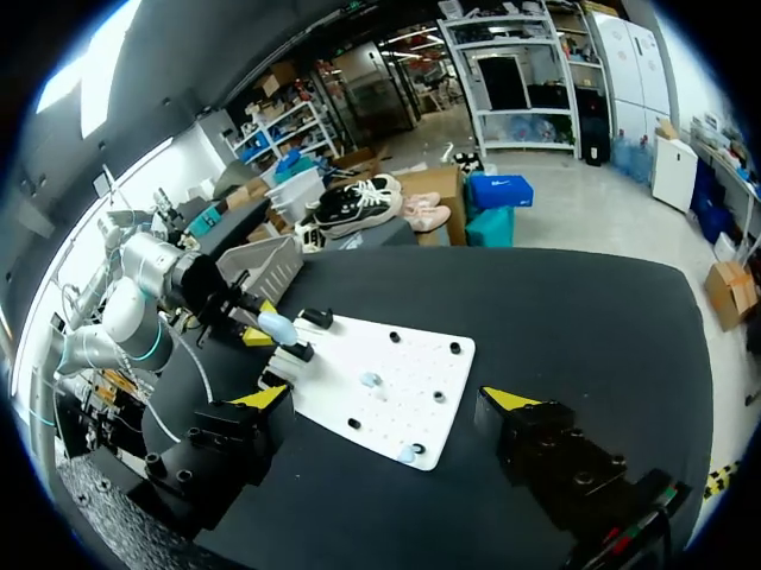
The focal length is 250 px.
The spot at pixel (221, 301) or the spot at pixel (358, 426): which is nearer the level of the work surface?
spot at pixel (358, 426)
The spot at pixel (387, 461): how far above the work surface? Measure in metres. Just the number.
0.000
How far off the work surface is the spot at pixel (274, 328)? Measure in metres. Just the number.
0.104
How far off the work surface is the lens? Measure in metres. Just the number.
0.270
